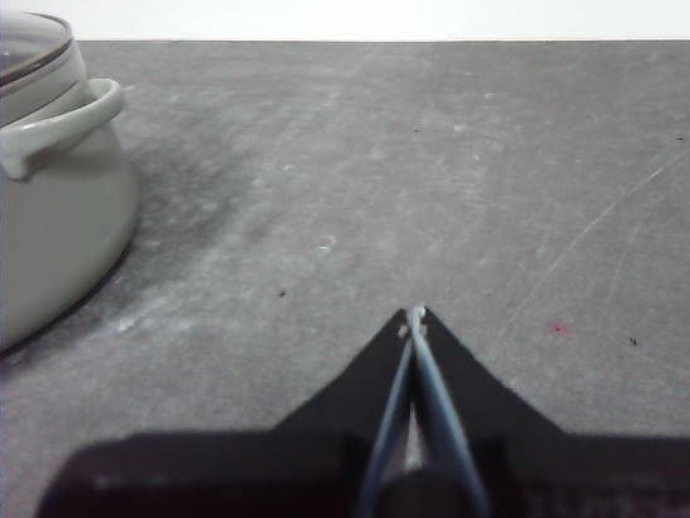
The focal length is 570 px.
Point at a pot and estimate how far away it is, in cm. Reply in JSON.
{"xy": [50, 214], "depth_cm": 28.9}
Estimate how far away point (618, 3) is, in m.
0.694
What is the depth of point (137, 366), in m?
0.295
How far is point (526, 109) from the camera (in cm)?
54.6
